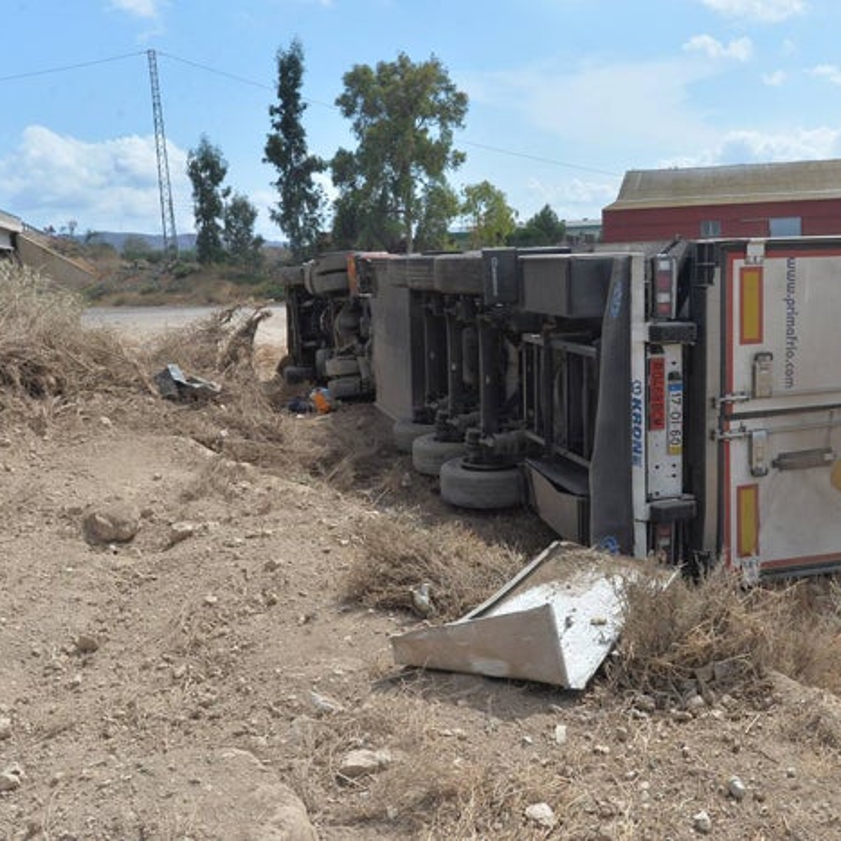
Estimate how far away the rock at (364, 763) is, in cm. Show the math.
Edges: (337, 770), (390, 755)
Physical size ≈ 17.7 cm
Size in the image = √((390 − 337)² + (770 − 755)²) = 55 px
Focal length ≈ 1050 px
Distance = focal length × physical size / size in the image = 1050 × 17.7 / 55 = 337.9 cm
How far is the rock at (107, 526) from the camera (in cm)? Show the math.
Edges: (81, 524), (140, 524)
Physical size ≈ 34.3 cm
Size in the image = 140 − 81 = 59 px
Distance = focal length × physical size / size in the image = 1050 × 34.3 / 59 = 610.4 cm
